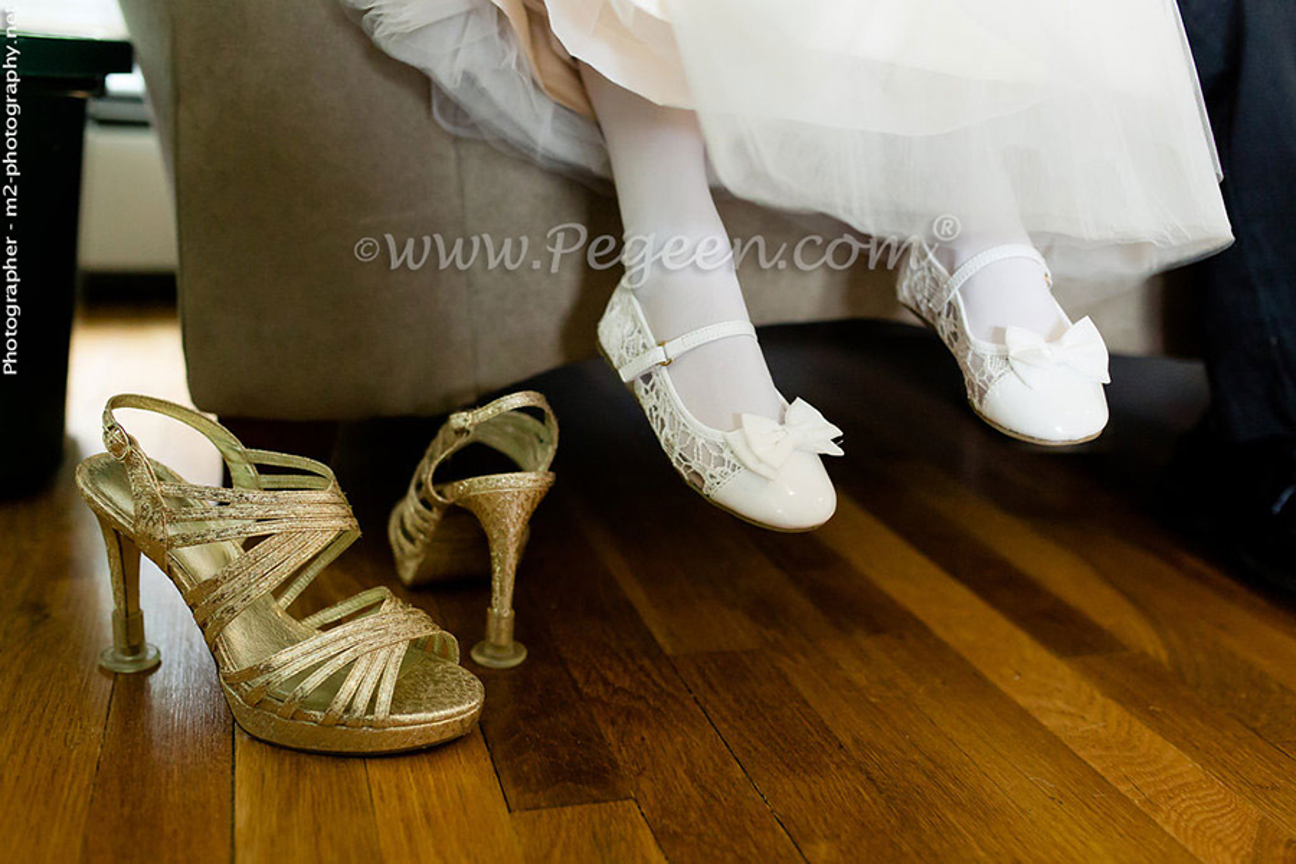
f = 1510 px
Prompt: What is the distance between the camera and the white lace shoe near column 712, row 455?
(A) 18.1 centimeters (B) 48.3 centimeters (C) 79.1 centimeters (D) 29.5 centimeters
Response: C

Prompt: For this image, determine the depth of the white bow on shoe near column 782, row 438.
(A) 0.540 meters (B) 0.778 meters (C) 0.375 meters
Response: B

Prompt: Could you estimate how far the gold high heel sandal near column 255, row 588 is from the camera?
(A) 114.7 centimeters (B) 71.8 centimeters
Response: B

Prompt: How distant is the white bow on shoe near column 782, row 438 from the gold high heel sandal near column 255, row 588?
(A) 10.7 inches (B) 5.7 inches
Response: A

